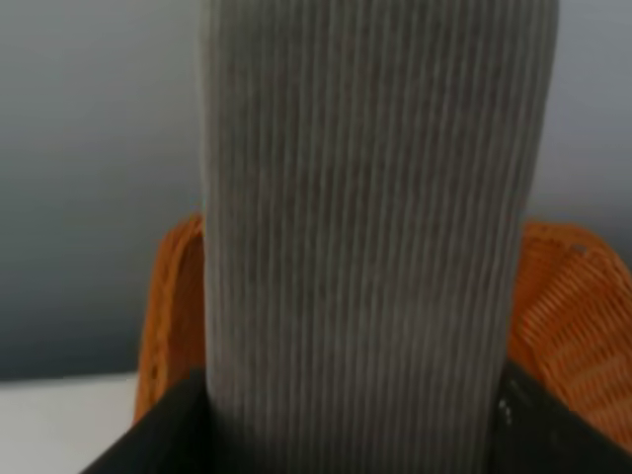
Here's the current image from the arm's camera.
The camera's distance to point column 100, row 292 comes out to 47.4 cm.
Given point column 75, row 280 and point column 88, row 409, the farther one from the lens is point column 75, row 280.
Comparing point column 148, row 75 with point column 117, row 173, the nearer to the camera is point column 148, row 75.
The distance between the lens and point column 19, row 310 is 45.5 cm.
The camera's distance to point column 619, row 144 comes out to 49.9 cm.
